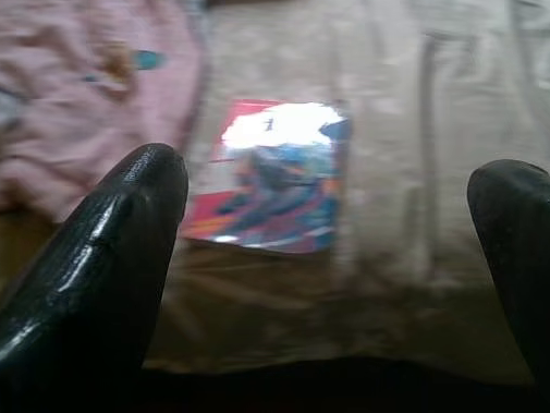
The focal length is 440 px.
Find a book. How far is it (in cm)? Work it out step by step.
Position in the image: (267, 197)
Opposite edges: (206, 165), (340, 184)
Apparent size = √((340 - 206)² + (184 - 165)²) = 135 px
Real size ≈ 14.8 cm
Distance from the camera = focal length × real size / apparent size = 440 × 14.8 / 135 = 48.2 cm
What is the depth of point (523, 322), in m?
0.078
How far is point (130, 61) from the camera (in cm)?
57.3
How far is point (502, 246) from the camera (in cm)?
8.6
